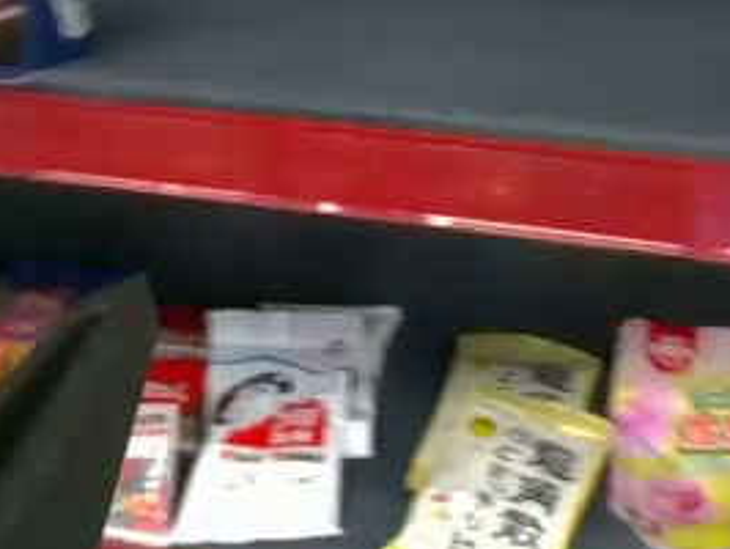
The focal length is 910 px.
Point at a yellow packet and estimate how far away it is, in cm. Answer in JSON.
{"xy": [495, 514], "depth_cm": 73.0}
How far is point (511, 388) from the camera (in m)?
0.81
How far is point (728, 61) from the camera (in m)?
0.43
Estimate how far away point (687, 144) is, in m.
0.37
